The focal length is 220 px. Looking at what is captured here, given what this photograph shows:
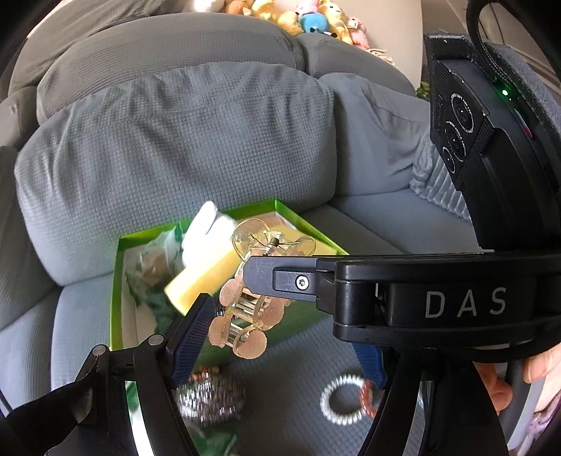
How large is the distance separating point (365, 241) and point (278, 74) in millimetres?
359

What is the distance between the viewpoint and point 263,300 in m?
0.109

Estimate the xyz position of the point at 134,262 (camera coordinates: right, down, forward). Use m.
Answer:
(-0.169, 0.028, 0.212)

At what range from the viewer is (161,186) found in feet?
0.839

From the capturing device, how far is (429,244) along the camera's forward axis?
0.394m

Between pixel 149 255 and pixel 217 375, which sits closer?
pixel 217 375

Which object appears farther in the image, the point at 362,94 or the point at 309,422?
the point at 362,94

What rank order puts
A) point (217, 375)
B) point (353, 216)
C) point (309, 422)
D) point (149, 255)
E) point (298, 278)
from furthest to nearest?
1. point (353, 216)
2. point (149, 255)
3. point (217, 375)
4. point (309, 422)
5. point (298, 278)

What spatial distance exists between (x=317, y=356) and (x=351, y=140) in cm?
46.0

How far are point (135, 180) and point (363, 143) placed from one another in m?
0.484

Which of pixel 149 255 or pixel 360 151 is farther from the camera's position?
pixel 360 151

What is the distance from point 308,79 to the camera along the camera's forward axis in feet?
1.148

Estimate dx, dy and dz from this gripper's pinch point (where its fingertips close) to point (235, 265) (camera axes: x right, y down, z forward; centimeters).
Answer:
(-4.0, -1.0, 6.4)

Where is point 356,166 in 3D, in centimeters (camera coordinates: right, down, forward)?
(19.7, -18.4, 49.9)

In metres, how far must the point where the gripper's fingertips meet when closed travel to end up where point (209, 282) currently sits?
0.080

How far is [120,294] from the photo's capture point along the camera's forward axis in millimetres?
177

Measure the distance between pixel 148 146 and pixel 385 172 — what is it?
560mm

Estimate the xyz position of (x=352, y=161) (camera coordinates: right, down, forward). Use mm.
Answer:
(183, -193, 489)

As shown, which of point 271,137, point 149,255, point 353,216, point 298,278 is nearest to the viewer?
point 298,278

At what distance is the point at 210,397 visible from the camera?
0.395 feet

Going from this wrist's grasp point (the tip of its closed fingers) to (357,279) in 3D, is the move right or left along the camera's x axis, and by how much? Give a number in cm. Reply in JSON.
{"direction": "right", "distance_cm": 2.2}

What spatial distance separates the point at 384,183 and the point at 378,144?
0.125 m

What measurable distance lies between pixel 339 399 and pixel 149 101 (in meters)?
0.442

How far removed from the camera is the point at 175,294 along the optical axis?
0.172m

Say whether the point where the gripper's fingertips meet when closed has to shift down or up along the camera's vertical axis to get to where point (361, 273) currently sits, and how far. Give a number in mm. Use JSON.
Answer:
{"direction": "up", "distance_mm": 26}

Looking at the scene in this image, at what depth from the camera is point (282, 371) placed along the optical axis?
0.602ft

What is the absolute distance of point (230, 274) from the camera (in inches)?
7.58
